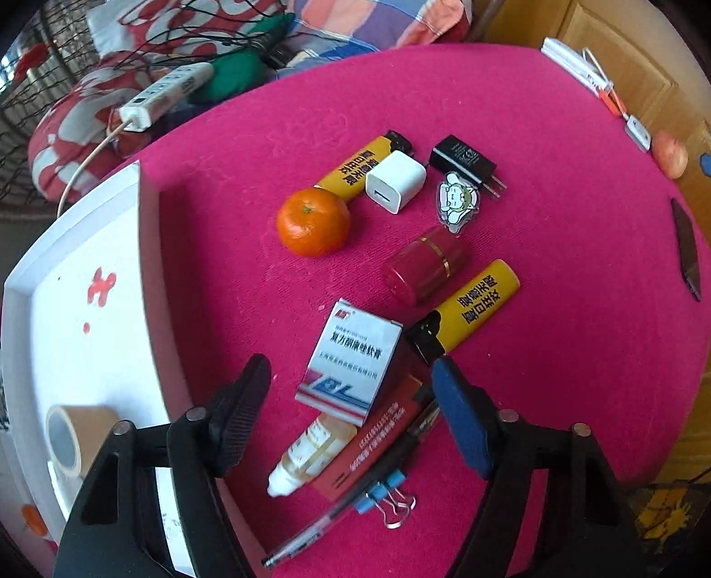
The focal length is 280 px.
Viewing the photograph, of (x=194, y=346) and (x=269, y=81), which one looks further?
(x=269, y=81)

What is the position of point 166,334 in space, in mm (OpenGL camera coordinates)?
(-111, -27, -134)

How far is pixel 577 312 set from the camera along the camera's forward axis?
155 millimetres

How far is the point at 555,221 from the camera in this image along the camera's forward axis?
17.6 cm

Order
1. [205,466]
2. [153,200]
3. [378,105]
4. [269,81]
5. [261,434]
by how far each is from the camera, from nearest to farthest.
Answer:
[205,466] < [261,434] < [153,200] < [378,105] < [269,81]

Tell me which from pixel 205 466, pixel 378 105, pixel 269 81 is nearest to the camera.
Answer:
pixel 205 466

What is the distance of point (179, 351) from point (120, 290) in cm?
7.8

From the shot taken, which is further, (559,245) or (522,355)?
(559,245)

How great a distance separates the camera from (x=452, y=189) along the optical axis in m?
0.17

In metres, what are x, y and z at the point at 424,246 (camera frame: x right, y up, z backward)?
(0.035, 0.022, -0.139)

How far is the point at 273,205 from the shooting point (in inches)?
6.89

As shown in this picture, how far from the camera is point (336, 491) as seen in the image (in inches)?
4.48

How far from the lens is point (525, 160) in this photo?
0.636ft

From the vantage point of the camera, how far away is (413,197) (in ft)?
0.55

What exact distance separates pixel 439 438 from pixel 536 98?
0.38 meters

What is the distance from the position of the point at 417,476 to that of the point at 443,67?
386 millimetres

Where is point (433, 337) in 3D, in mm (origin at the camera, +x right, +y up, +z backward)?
(40, -25, -139)

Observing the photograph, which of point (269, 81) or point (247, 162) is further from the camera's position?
point (269, 81)

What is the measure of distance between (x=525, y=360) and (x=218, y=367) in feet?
0.61

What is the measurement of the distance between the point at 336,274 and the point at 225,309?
0.07 meters

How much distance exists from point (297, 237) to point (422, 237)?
6.6 cm

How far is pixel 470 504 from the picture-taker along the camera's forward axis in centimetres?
12.1

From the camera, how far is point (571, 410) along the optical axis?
13.6 cm
